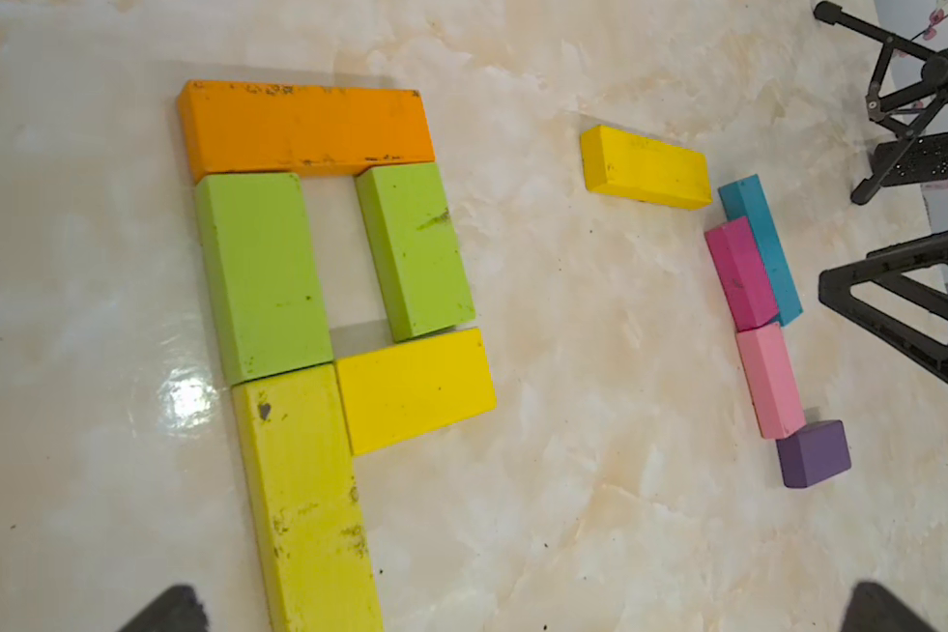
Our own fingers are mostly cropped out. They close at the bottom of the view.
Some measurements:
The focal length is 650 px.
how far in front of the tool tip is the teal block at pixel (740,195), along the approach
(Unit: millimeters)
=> Approximately 313 millimeters
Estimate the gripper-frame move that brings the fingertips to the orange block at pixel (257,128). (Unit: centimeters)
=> Left: 8.7 centimeters / up: 2.8 centimeters / forward: 14.3 centimeters
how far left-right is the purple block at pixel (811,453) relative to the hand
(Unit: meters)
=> Right: 0.168 meters
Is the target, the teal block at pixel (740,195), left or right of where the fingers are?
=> Right
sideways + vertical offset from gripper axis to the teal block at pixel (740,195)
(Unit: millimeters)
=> Right: 132 millimeters / down: 63 millimeters
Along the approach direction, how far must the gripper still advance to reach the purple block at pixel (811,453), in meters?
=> Approximately 0.233 meters
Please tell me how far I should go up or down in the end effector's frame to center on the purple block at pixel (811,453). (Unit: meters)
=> Down: 0.184 meters
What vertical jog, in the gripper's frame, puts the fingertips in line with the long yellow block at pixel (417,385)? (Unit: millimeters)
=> Down: 51 millimeters
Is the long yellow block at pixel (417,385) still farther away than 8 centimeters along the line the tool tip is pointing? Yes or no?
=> Yes
